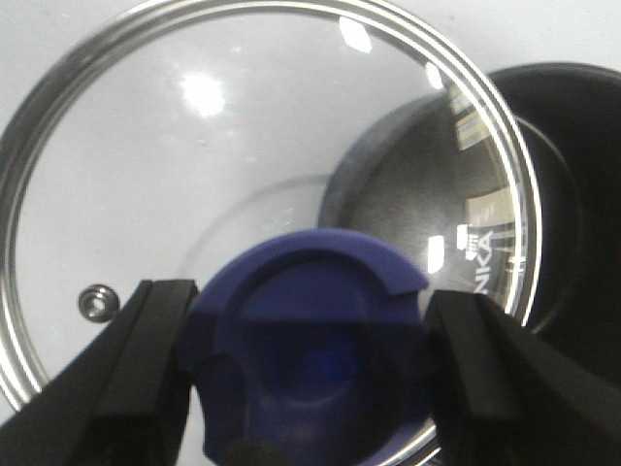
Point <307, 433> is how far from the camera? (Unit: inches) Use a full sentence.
Looking through the camera, point <307, 433> is about 4 in away.
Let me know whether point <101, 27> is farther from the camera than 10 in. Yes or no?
no
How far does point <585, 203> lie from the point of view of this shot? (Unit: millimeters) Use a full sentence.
In camera coordinates, point <585, 203> has a depth of 284 mm.
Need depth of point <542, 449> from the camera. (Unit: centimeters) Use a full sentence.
Point <542, 449> sits 8 cm from the camera.
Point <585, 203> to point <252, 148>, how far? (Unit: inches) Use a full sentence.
In the real scene, point <585, 203> and point <252, 148> are separated by 8 in, point to point.
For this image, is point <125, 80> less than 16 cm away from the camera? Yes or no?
no
